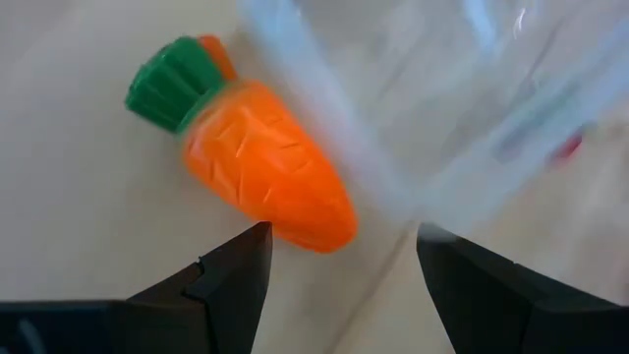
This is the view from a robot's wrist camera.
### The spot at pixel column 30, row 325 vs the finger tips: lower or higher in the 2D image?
In the 2D image, the spot at pixel column 30, row 325 appears lower than the finger tips.

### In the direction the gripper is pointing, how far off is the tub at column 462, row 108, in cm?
The tub at column 462, row 108: 12.1 cm.

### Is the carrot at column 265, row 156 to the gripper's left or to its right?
The carrot at column 265, row 156? left.

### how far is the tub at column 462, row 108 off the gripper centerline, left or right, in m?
Close to 0.087 m to the right.

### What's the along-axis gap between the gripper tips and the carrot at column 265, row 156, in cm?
1.9 cm or so.

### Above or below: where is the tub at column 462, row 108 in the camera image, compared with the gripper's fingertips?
The tub at column 462, row 108 appears above the gripper's fingertips in the camera image.

